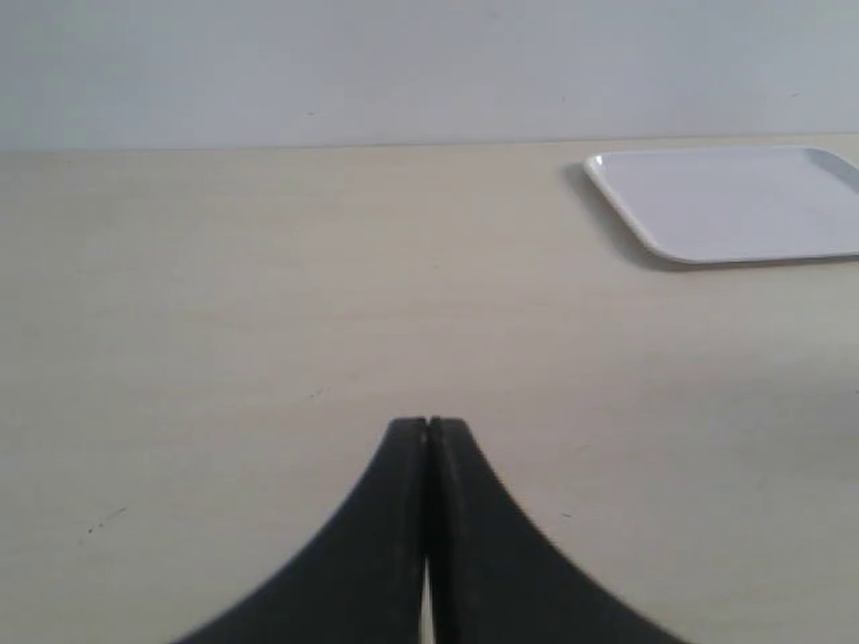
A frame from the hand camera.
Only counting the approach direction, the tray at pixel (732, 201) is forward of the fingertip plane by 37 cm.
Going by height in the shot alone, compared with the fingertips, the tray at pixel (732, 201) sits higher.
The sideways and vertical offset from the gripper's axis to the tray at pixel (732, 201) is 22 cm to the right and 4 cm down.
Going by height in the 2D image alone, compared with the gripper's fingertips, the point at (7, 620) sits lower.
